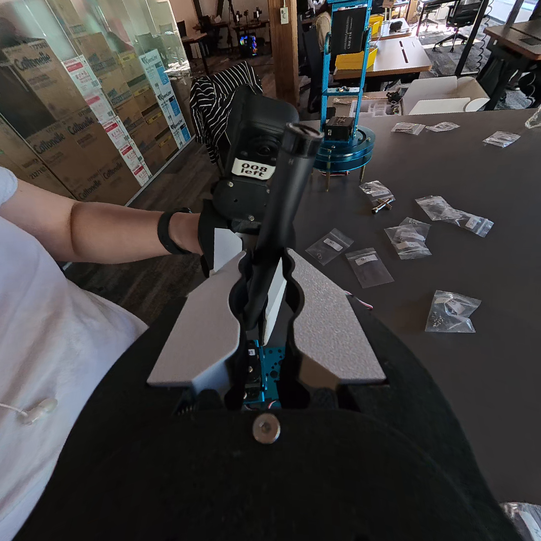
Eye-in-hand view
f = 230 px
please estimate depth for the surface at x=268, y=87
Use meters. 4.5 m.
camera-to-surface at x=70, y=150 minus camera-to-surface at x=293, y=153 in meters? Close to 1.9 m.
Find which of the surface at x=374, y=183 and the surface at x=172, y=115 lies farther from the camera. It's the surface at x=172, y=115.
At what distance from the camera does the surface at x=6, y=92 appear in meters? It's 1.6 m away.
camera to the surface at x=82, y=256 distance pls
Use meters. The surface at x=82, y=256 sits about 0.3 m away.
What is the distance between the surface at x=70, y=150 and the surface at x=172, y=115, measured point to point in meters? 1.6 m
